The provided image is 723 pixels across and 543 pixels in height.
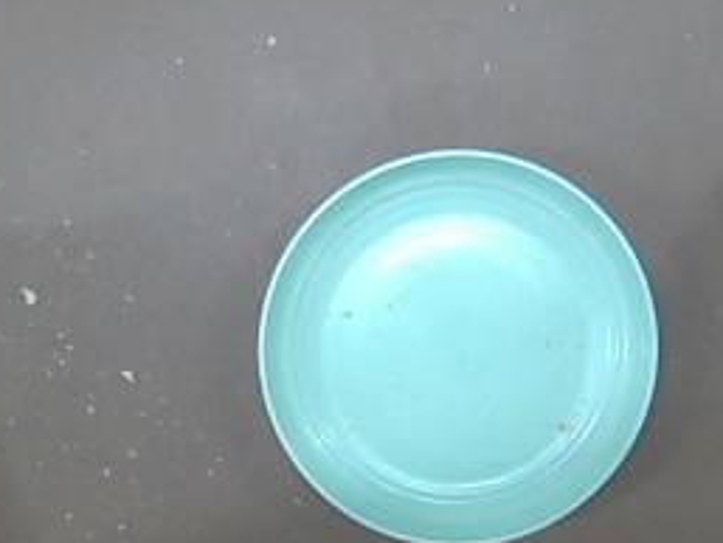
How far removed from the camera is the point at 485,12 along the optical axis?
56.2cm

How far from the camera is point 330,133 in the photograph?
56.5 centimetres

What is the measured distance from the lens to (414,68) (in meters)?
0.56

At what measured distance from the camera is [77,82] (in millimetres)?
568

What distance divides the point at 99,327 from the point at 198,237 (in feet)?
0.23

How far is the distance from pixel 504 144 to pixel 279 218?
12.0cm

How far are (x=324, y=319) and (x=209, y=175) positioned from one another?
0.09 metres

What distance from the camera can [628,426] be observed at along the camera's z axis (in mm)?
540

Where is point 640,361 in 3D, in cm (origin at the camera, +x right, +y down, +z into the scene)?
(13.9, 4.5, 54.0)

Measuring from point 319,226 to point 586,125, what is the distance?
0.14 m

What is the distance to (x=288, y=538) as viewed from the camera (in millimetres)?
567

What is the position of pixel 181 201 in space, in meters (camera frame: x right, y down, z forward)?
(-0.092, -0.035, 0.568)

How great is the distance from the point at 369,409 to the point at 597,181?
164mm

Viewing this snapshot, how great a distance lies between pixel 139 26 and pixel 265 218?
115 millimetres

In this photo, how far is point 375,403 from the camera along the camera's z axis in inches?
22.04

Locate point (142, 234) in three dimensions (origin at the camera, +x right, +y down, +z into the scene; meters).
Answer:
(-0.113, -0.018, 0.568)

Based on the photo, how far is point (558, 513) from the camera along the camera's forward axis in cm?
54.2

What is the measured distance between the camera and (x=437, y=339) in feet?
1.83
